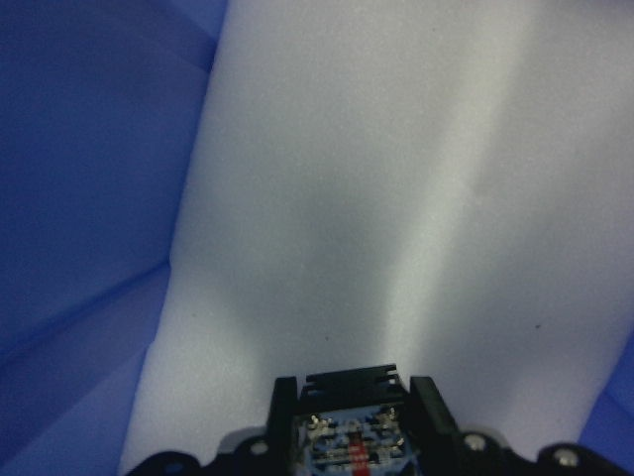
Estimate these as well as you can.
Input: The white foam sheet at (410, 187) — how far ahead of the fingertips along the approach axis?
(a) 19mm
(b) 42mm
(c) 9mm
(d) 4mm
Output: a
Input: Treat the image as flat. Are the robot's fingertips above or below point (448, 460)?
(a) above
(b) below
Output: a
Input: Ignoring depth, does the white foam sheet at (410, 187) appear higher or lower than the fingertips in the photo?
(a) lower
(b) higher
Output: b
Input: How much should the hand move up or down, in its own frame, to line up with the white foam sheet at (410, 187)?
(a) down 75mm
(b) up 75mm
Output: b
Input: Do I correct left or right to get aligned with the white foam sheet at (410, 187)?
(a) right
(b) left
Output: a
